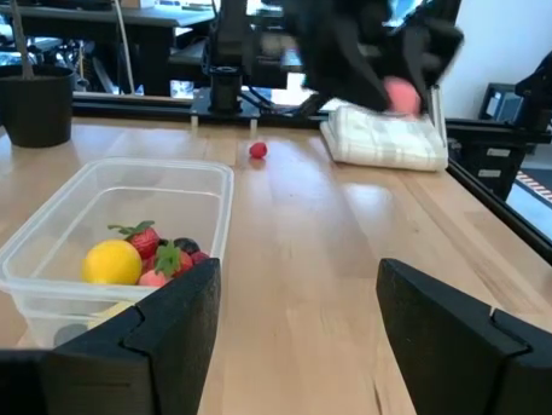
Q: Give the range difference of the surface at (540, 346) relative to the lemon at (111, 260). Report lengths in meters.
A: -0.213
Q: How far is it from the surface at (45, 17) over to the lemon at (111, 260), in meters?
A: 0.866
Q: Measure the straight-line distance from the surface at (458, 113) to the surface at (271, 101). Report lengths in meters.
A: 2.376
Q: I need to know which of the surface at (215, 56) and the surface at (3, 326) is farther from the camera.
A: surface at (215, 56)
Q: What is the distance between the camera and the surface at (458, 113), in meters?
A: 2.714
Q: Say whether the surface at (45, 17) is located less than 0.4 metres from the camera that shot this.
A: No
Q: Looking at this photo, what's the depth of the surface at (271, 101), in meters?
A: 0.750
